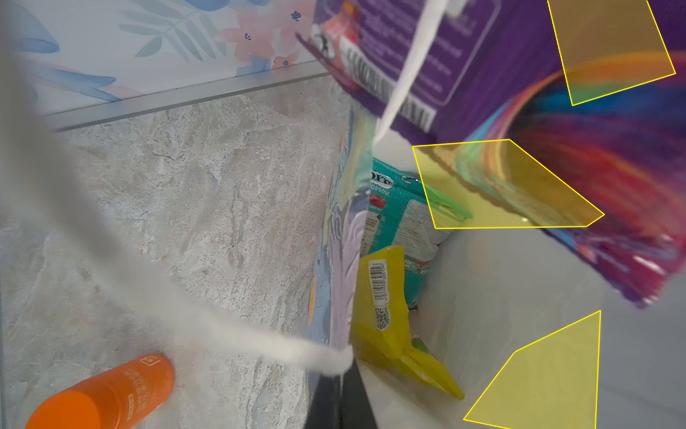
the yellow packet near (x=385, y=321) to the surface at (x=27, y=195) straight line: 0.438 m
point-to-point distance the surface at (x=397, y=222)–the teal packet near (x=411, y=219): 0.014 m
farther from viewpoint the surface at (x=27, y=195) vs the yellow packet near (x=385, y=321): the surface at (x=27, y=195)
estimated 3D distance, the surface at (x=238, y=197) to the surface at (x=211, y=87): 0.156 m
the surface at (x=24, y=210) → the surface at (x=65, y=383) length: 0.195 m
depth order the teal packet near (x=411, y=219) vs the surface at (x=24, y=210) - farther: the surface at (x=24, y=210)
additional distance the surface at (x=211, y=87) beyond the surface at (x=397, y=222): 0.104 m
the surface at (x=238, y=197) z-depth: 0.350 m
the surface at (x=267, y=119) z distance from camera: 0.376 m
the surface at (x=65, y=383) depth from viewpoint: 0.294 m
